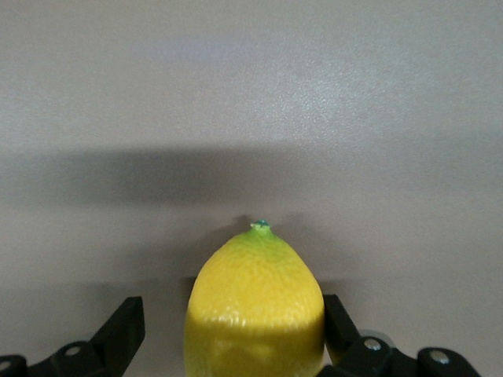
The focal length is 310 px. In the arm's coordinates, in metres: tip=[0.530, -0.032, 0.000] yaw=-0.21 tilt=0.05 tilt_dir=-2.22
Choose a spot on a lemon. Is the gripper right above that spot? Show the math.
Lemon: at (254, 320)
Spot straight below the gripper: (233, 300)
Offset right in the picture: about 0.012 m
Offset up in the picture: about 0.020 m (measured in the arm's xy plane; from this camera angle, the point appears below the landing spot)
Picture right, in the arm's axes = (cos(yaw), sin(yaw)) = (cos(-0.21), sin(-0.21)) = (0.978, -0.208)
Picture up, in the arm's axes = (-sin(yaw), cos(yaw)) = (0.208, 0.978)
Move = offset right * picture right + offset up * picture up = 0.012 * (0.978, -0.208) + 0.020 * (0.208, 0.978) = (0.016, 0.017) m
Target = tip + move = (0.530, -0.032) + (0.016, 0.017) = (0.546, -0.015) m
Distance to move = sqrt(0.016^2 + 0.017^2) = 0.023 m
Lined up (within 0.02 m)? 0.023 >= 0.02, so no
